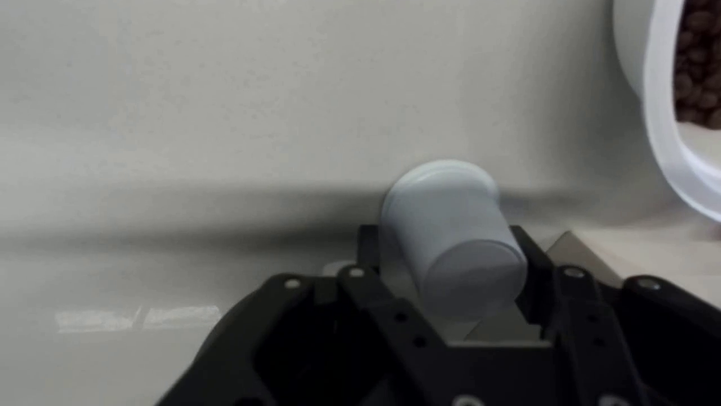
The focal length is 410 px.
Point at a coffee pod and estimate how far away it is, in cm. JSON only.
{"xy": [454, 240], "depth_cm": 13.7}
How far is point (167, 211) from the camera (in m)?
0.155
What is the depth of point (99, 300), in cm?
17.1
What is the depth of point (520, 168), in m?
0.173
